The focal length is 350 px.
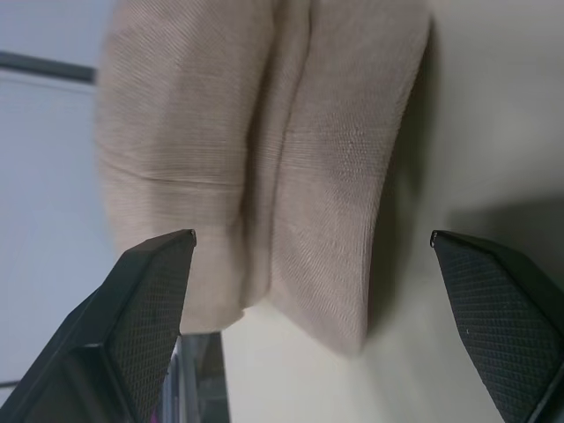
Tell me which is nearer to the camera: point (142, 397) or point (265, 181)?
point (142, 397)

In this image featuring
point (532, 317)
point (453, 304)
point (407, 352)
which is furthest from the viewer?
point (407, 352)

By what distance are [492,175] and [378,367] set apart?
84 millimetres

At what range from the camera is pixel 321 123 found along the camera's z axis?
11.3cm

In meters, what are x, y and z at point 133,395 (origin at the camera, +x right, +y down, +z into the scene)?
(-0.028, 0.034, 0.064)

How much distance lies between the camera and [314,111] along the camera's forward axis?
4.56 inches

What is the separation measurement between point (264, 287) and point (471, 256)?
0.118m

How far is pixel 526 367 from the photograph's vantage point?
0.065m

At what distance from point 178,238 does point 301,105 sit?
6.3cm

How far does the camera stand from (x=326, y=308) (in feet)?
0.432

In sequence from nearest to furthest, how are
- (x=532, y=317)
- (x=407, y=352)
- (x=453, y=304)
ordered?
(x=532, y=317) → (x=453, y=304) → (x=407, y=352)

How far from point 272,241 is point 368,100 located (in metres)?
0.075

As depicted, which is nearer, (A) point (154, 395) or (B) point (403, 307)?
(A) point (154, 395)

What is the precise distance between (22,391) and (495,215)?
4.39 inches

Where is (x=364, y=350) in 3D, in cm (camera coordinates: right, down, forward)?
(3.4, 5.7, 14.4)

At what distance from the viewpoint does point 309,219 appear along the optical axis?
0.126 meters

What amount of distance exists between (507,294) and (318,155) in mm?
67

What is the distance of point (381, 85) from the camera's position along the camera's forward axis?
0.335ft

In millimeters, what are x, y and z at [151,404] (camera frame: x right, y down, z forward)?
(-27, 39, 70)

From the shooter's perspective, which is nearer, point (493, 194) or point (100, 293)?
point (100, 293)

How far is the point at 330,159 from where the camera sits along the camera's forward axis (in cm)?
11.2

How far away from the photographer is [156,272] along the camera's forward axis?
74mm

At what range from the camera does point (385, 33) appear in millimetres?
106
